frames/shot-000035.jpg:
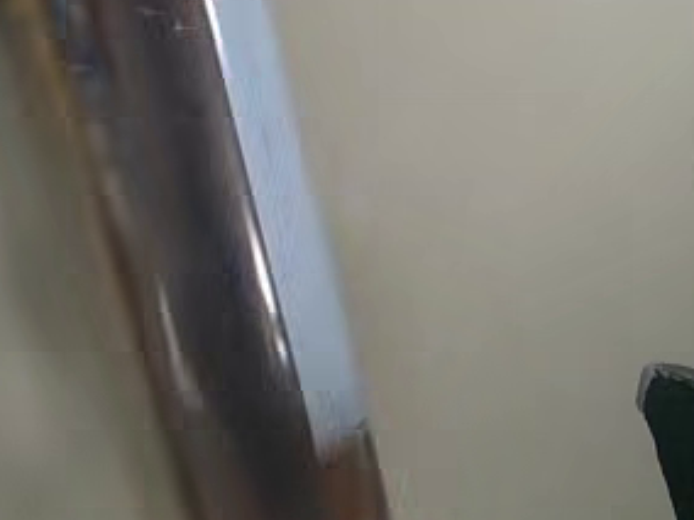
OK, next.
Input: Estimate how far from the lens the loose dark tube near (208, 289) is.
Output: 12.5 centimetres
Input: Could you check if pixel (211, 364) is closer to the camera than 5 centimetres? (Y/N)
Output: N
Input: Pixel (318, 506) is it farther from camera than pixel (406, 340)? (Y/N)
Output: N
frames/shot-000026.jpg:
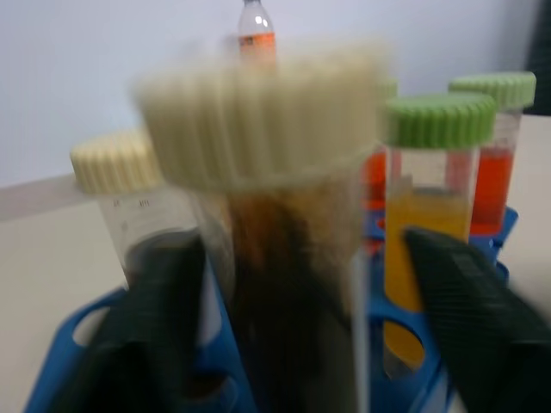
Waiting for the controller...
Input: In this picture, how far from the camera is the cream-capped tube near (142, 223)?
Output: 10.8 centimetres
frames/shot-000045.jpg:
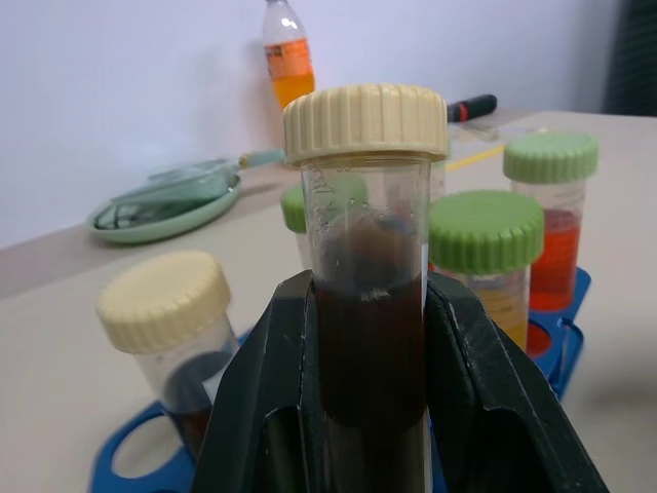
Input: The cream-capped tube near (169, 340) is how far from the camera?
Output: 11.4 centimetres
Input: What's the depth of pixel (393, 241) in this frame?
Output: 7.7 centimetres
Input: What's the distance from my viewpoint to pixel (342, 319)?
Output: 7.9 centimetres
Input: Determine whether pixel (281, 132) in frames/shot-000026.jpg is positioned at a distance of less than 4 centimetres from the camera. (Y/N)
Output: N
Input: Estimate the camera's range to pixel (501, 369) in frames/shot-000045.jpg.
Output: 6.2 centimetres
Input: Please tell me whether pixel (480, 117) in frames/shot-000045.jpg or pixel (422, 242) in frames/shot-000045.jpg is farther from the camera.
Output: pixel (480, 117) in frames/shot-000045.jpg
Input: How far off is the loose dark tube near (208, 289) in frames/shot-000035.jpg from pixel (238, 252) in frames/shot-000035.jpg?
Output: 0.6 centimetres
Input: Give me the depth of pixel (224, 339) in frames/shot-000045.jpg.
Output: 12.8 centimetres
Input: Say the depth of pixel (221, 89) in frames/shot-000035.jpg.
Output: 12.5 centimetres
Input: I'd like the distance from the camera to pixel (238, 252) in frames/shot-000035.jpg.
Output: 12.5 centimetres
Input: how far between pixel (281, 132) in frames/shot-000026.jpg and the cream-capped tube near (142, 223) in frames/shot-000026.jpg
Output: 5.9 centimetres
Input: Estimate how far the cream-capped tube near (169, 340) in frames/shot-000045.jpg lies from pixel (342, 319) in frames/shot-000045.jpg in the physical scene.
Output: 6.0 centimetres
